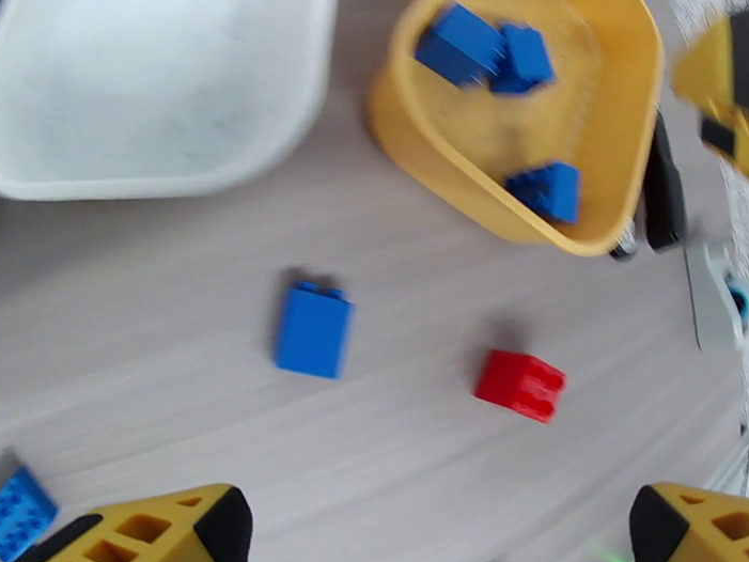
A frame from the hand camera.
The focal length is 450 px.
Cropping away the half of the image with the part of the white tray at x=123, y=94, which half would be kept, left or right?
right
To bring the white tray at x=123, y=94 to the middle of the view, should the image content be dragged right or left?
right
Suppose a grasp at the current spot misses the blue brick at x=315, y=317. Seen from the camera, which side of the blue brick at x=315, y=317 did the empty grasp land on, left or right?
right
